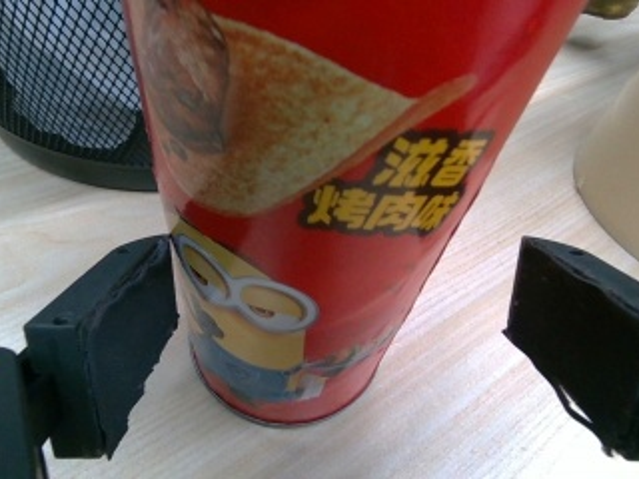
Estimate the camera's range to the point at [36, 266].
15.9 centimetres
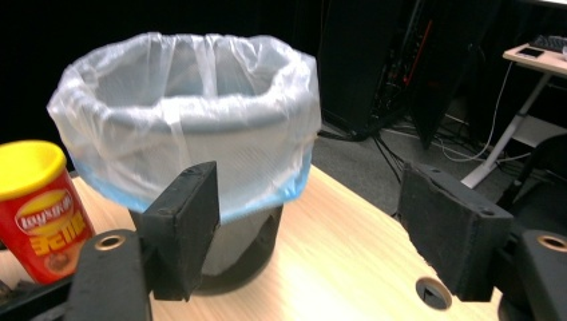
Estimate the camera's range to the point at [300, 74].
28.1 centimetres
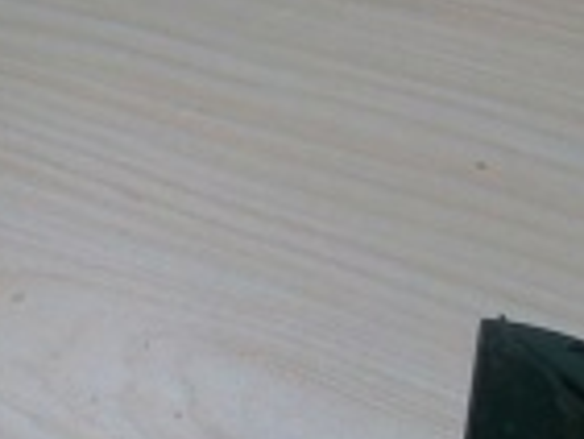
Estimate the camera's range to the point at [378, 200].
23.8 centimetres
